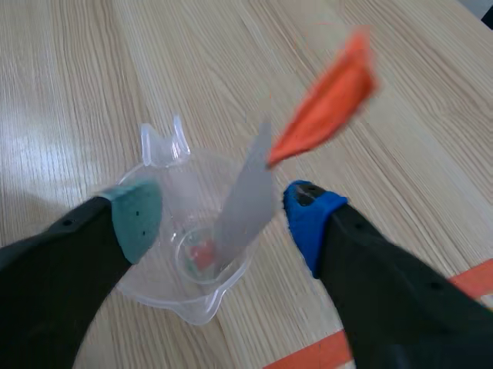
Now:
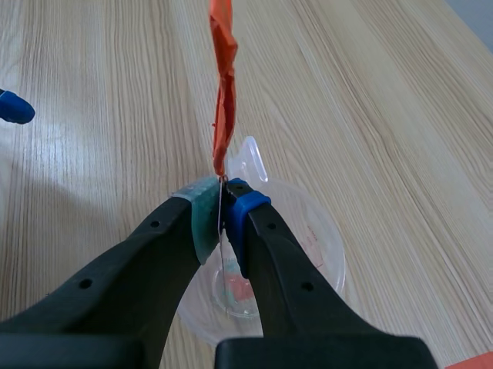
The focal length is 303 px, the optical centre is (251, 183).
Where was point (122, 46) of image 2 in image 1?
[72, 53]
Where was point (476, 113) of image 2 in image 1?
[426, 52]
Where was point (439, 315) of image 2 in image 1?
hidden
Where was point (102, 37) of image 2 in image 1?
[52, 48]
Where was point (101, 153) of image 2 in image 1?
[63, 157]
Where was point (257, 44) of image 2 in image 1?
[201, 27]
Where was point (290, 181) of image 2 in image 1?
[242, 151]
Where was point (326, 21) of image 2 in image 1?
out of view
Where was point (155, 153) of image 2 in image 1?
[113, 148]
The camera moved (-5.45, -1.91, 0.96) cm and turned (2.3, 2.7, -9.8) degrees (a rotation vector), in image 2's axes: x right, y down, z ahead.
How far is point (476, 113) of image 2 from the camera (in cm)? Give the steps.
Same point in image 1: (426, 52)
Lens distortion: small
Corrected for the turn = (426, 52) rotated by (-2.3, -2.7, 9.8) degrees = (423, 98)
Disparity in x = 423 - 476 = -53 px
Pixels from centre = 423 - 251 = 172 px
Depth = (focal length · move right - pixels from centre · move ahead) / disparity = (303 · (-5.45) - 172 · 0.96) / (-53) = (-1651.35 - 165.12) / (-53) = -1816.47 / (-53) = 34.3 cm
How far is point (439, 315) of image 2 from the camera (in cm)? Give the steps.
Same point in image 1: hidden, so can't triangulate
Estimated depth ≈ 23.4 cm
